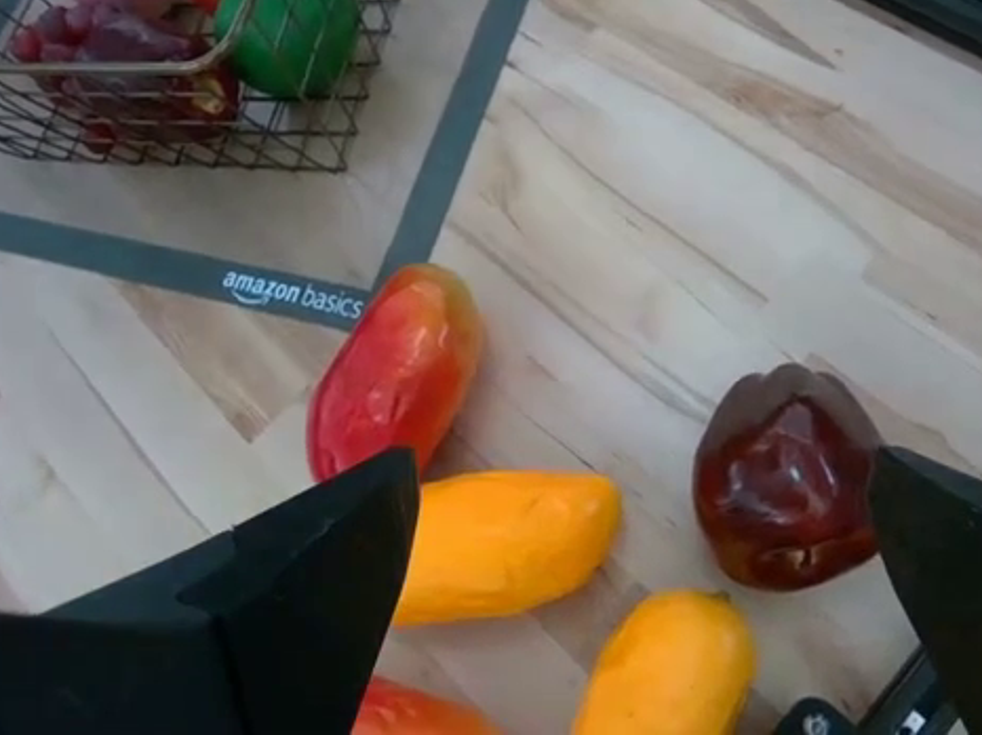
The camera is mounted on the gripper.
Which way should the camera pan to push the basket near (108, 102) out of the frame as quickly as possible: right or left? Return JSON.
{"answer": "right"}

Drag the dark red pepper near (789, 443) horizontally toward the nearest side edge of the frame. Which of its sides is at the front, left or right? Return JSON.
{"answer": "right"}

